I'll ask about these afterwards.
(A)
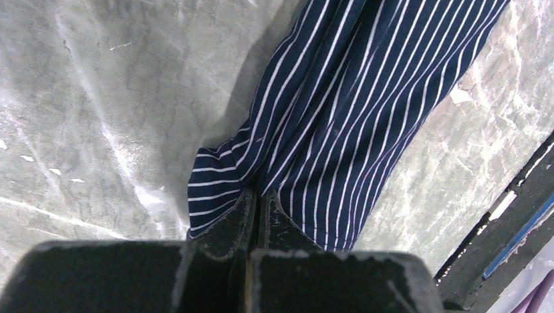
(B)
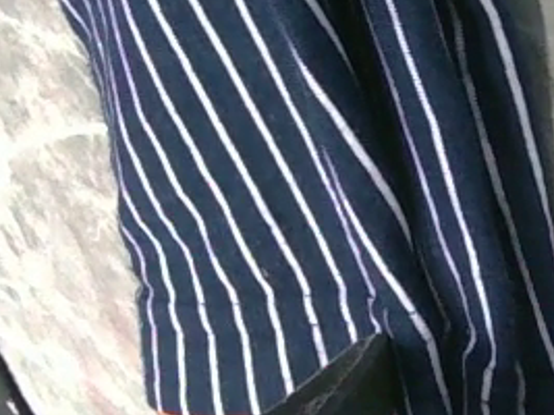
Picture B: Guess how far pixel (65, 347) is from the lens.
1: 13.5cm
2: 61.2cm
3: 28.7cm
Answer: 3
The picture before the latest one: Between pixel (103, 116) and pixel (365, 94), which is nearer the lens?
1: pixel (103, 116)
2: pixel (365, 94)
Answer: 1
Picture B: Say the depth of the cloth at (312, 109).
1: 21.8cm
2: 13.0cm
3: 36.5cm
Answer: 2
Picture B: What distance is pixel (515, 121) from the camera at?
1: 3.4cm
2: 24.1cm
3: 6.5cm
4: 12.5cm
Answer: 4
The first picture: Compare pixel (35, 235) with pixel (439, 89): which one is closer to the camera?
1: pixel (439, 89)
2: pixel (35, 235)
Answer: 2
